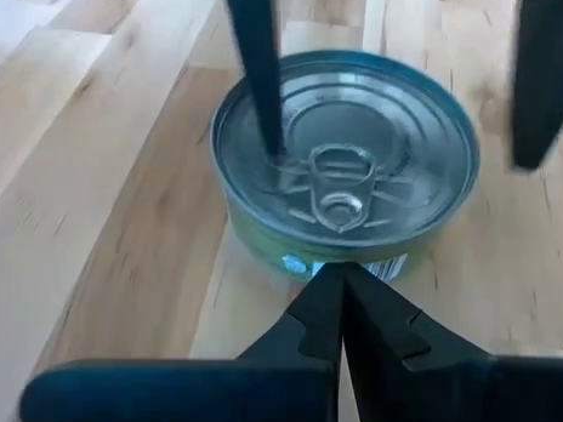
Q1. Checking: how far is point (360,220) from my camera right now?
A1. 0.111m.

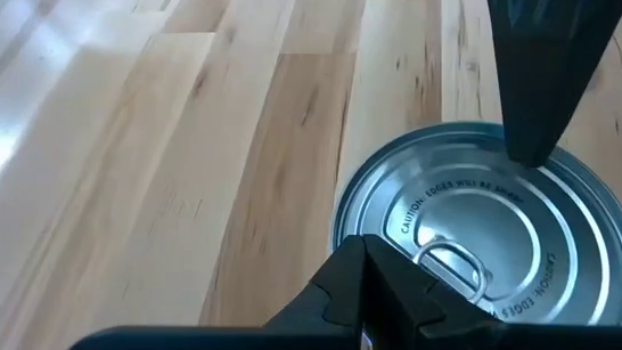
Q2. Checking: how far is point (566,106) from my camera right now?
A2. 0.091m.

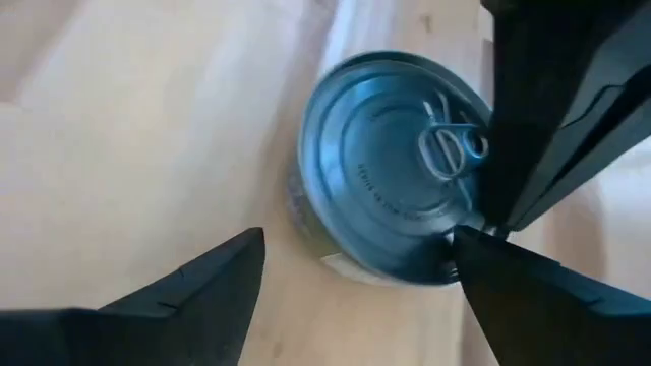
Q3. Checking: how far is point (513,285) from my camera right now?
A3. 0.076m.

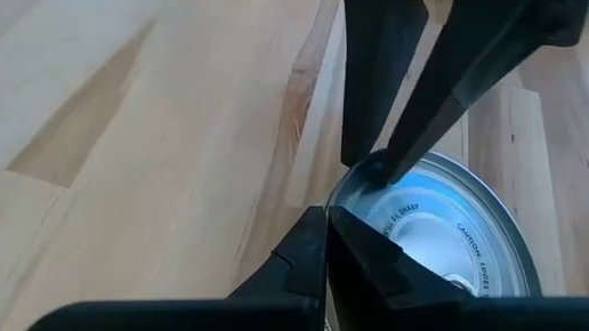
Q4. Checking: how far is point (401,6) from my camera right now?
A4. 0.127m.

